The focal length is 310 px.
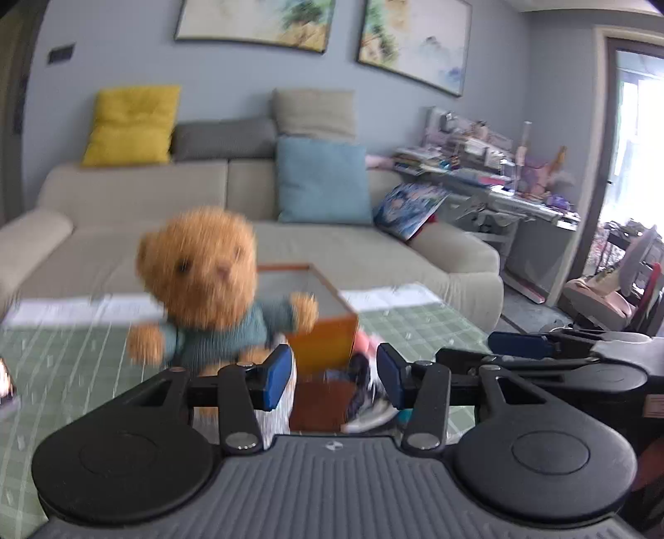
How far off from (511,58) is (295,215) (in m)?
2.14

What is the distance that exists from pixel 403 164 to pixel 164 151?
4.042 feet

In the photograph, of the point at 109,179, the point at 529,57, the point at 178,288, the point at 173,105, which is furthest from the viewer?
the point at 529,57

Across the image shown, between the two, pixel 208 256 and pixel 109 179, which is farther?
pixel 109 179

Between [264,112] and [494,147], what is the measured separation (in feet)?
4.55

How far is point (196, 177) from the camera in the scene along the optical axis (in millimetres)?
1183

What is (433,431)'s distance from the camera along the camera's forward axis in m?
0.06

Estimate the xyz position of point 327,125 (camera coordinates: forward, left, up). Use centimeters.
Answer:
(139.0, 2.9, 74.7)

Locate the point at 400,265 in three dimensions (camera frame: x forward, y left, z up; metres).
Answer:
(1.009, -0.223, 0.038)

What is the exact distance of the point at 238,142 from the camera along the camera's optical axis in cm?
124.7

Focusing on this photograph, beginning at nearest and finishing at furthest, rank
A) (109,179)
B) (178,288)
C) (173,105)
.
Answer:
1. (178,288)
2. (109,179)
3. (173,105)

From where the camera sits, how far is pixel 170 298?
0.774ft

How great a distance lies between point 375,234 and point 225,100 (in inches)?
38.21

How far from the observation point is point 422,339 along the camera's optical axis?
0.64 m

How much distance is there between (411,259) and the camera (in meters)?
1.08

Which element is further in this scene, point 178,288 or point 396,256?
point 396,256

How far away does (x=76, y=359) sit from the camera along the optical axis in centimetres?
39.1

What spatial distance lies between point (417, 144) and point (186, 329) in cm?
180.6

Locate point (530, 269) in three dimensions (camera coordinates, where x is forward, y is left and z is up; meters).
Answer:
(2.043, -1.523, 0.061)

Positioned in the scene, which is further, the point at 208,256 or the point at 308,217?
the point at 308,217

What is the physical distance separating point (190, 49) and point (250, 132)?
564 mm

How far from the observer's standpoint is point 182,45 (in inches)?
40.56

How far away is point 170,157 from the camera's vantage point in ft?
3.80
